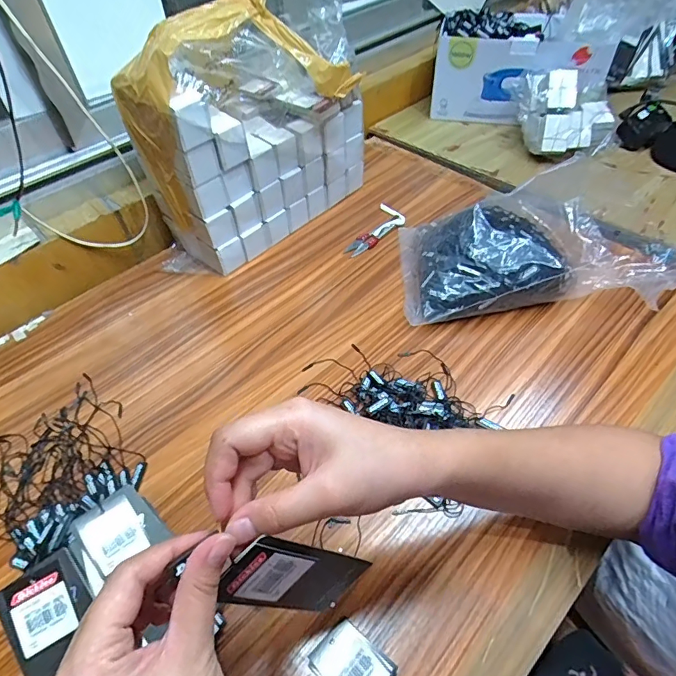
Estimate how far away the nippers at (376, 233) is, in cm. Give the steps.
Opposite edges: (391, 207), (352, 257)
Real size ≈ 8.9 cm
Size in the image = √((391 - 352)² + (257 - 207)²) = 63 px
Focal length ≈ 450 px
Depth = focal length · real size / size in the image = 450 · 8.9 / 63 = 63.6 cm
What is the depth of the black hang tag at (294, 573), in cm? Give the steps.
Opposite edges: (227, 567), (358, 579)
Real size ≈ 7.3 cm
Size in the image = √((358 - 227)² + (579 - 567)²) = 132 px
Depth = focal length · real size / size in the image = 450 · 7.3 / 132 = 24.9 cm
